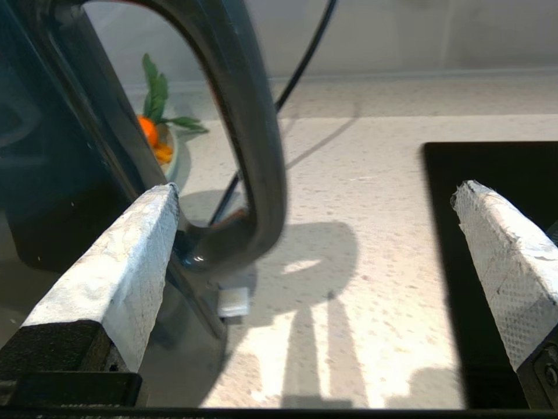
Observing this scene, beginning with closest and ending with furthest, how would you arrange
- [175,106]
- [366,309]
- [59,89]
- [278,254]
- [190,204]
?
[59,89], [366,309], [278,254], [190,204], [175,106]

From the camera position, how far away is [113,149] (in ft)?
0.46

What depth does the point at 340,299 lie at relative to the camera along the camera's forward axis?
273 mm

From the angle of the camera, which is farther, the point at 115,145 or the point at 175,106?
the point at 175,106

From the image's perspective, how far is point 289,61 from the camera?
410 millimetres

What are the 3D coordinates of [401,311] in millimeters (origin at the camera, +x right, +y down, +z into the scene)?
(86, 72, 261)

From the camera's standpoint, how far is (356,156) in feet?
1.25

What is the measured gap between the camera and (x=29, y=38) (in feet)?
0.36

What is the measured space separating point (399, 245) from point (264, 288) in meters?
0.11

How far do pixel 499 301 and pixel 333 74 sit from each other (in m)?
0.36

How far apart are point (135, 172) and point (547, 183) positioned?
0.34 m

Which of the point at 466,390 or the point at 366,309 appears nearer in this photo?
the point at 466,390

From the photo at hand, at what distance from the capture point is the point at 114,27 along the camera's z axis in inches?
16.04

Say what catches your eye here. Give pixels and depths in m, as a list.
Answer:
- small dish (160, 134): 0.400 m

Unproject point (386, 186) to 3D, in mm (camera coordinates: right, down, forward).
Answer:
(99, -21, 347)

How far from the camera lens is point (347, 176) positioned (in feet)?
1.19

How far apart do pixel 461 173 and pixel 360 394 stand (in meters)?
0.22

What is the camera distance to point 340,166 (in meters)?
0.37
